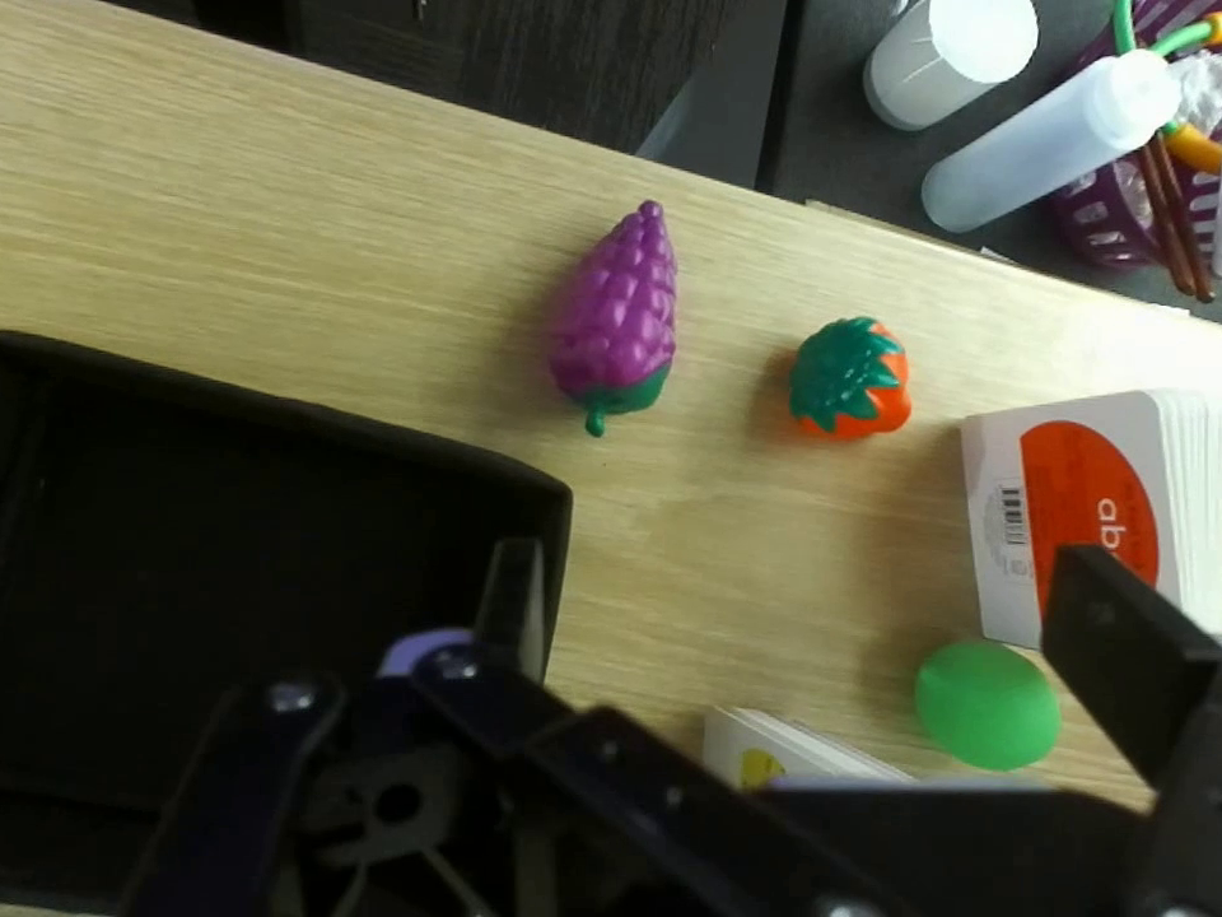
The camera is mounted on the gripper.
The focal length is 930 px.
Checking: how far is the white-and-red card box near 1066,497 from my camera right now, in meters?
0.333 meters
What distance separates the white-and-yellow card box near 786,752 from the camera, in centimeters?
29.3 centimeters
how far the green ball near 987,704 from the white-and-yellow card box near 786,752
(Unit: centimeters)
10.1 centimeters
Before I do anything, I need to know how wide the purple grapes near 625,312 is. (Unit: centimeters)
4.1 centimeters
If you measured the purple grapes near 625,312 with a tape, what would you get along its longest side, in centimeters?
6.8 centimeters
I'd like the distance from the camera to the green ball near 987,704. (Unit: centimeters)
34.8 centimeters
